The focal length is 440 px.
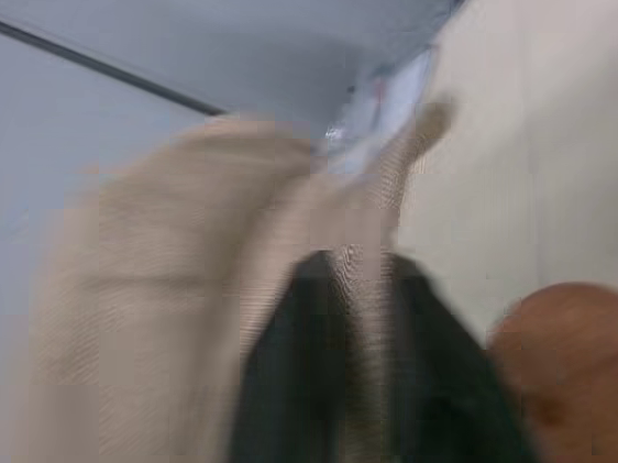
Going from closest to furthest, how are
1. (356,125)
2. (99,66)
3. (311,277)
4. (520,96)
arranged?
(311,277) → (520,96) → (356,125) → (99,66)

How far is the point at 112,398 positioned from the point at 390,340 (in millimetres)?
70

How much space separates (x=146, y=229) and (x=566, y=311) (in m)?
0.240

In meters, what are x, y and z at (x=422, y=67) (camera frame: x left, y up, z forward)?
(-0.167, 0.241, 0.632)

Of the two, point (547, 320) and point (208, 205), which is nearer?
point (208, 205)

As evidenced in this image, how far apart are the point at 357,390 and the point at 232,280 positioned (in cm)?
6.1

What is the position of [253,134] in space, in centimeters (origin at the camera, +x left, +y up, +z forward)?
(2.2, 3.9, 17.2)

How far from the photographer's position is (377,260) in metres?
0.083

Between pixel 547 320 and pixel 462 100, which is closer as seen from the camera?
pixel 547 320

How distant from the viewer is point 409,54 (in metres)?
0.681

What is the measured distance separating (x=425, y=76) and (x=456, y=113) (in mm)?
159

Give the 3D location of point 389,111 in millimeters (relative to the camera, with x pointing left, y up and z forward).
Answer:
(-127, 189, 681)

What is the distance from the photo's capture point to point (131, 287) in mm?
116

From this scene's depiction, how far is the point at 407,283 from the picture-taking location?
7.6 cm

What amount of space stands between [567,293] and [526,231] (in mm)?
75

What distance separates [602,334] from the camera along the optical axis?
22.8cm

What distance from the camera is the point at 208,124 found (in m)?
0.169

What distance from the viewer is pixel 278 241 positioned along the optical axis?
135 mm

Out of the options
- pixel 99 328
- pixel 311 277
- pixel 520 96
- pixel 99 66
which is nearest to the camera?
pixel 311 277

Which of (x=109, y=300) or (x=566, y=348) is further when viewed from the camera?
(x=566, y=348)

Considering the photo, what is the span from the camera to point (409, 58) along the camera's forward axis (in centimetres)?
67.9

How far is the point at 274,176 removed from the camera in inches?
6.32

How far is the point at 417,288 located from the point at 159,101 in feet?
3.664
